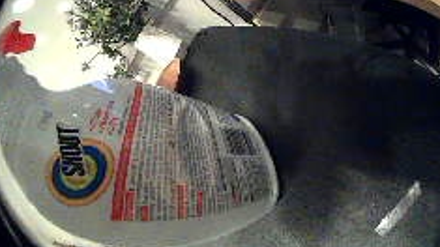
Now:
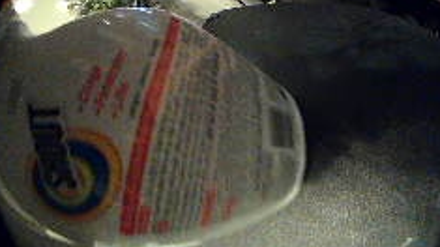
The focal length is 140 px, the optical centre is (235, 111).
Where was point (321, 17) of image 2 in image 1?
[281, 44]
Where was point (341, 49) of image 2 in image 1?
[291, 77]
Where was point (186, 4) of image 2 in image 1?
[177, 18]
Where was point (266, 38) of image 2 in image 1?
[237, 62]
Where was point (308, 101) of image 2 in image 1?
[258, 123]
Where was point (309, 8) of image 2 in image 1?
[275, 34]
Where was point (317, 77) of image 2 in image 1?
[268, 102]
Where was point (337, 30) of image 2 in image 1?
[292, 58]
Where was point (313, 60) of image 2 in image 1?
[268, 87]
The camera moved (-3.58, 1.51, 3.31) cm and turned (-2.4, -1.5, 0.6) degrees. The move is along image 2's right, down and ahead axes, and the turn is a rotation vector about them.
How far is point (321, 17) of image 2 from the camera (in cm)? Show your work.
Same point in image 1: (281, 44)
Lens distortion: too large to triangulate
Estimated depth: about 12.6 cm
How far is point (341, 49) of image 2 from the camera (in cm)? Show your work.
Same point in image 1: (291, 77)
Lens distortion: too large to triangulate
Estimated depth: about 10.3 cm
